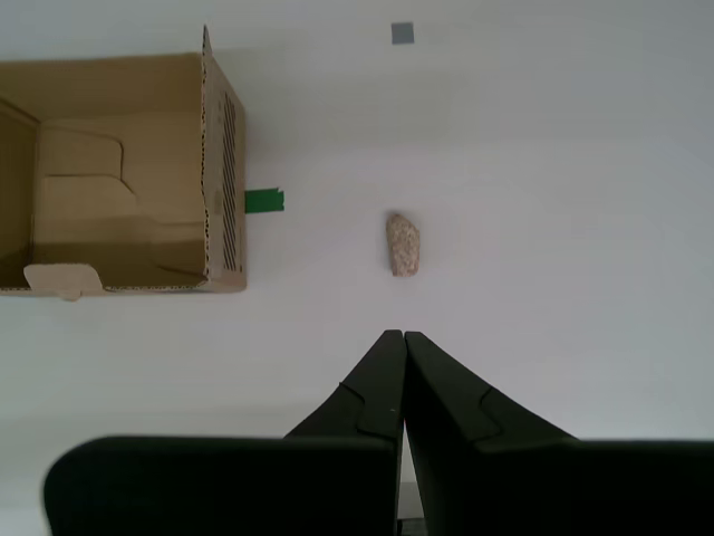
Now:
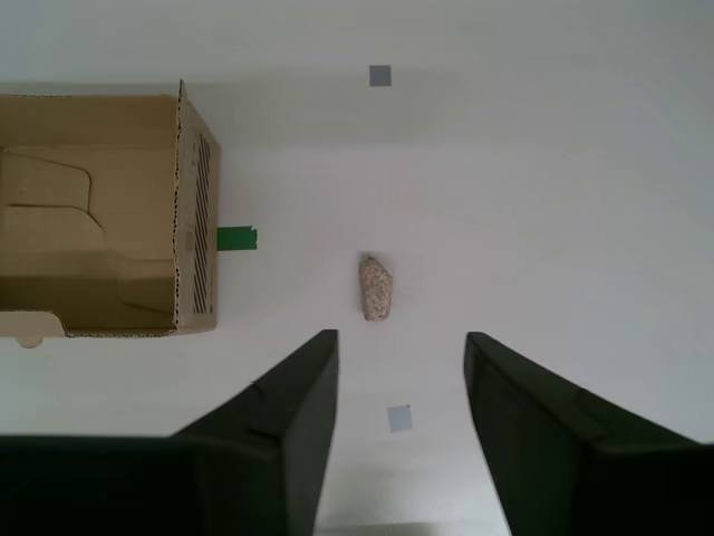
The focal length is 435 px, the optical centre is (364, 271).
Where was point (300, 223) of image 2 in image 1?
[326, 181]
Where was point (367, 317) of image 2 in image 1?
[395, 273]
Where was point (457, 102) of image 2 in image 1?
[482, 52]
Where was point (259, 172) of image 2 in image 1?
[283, 132]
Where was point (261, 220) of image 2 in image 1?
[287, 179]
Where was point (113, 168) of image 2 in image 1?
[142, 133]
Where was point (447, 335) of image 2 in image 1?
[478, 288]
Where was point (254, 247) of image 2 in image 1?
[282, 208]
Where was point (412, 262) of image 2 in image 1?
[439, 216]
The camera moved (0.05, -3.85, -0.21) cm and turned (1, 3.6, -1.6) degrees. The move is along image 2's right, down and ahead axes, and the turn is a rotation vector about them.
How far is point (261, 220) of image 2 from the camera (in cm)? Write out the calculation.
Match in image 1: (287, 179)
Lens distortion: small
Corrected for the turn = (287, 179) rotated by (-1, -3.6, 1.6) degrees = (261, 183)
Disparity in y = 183 - 220 = -37 px
Pixels from centre = 183 - 271 = -88 px
Depth = (focal length · move down - pixels from centre · move ahead) / disparity = (435 · (-3.85) - (-88) · (-0.21)) / (-37) = (-1674.75 - 18.48) / (-37) = -1693.23 / (-37) = 45.8 cm
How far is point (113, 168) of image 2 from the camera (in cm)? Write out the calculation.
Match in image 1: (142, 133)
Lens distortion: small
Corrected for the turn = (142, 133) rotated by (-1, -3.6, 1.6) degrees = (112, 130)
Disparity in y = 130 - 168 = -38 px
Pixels from centre = 130 - 271 = -141 px
Depth = (focal length · move down - pixels from centre · move ahead) / disparity = (435 · (-3.85) - (-141) · (-0.21)) / (-38) = (-1674.75 - 29.61) / (-38) = -1704.36 / (-38) = 44.9 cm
